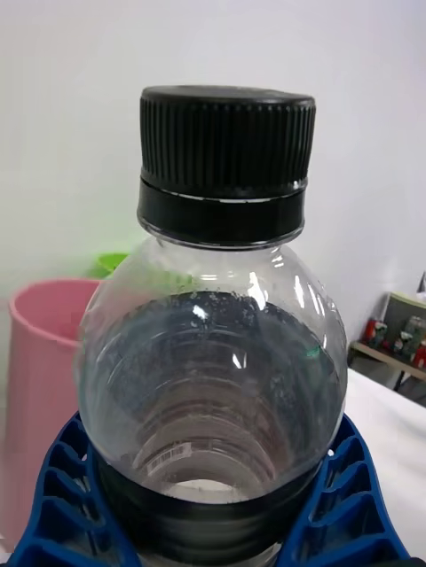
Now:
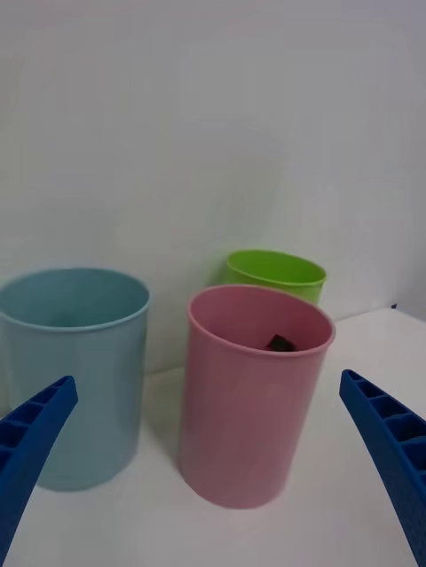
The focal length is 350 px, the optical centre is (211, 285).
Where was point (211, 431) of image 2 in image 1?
[28, 463]
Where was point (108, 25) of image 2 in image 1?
out of view
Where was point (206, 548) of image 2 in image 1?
out of view
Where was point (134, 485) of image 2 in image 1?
out of view
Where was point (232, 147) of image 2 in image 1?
[114, 134]
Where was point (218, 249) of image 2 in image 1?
[93, 248]
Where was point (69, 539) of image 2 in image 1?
out of view
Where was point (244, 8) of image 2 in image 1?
out of view
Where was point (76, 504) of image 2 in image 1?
out of view
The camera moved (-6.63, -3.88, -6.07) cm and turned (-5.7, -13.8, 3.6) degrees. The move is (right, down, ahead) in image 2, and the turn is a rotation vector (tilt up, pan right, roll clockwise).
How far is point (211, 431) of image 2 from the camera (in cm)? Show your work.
Match in image 1: (28, 463)
Lens distortion: small
Without the rotation = (28, 463) rotated by (5.7, 13.8, -3.6) degrees = (139, 416)
Disparity in x = 139 - 211 = -72 px
Pixels from centre = 139 - 211 = -72 px
Depth = (focal length * move right - pixels from centre * move ahead) / disparity = (350 * (-6.63) - (-72) * (-6.07)) / (-72) = (-2320.5 - 437.04) / (-72) = -2757.54 / (-72) = 38.3 cm
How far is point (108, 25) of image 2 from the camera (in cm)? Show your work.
Match in image 1: out of view, so can't triangulate
Depth: about 39.8 cm
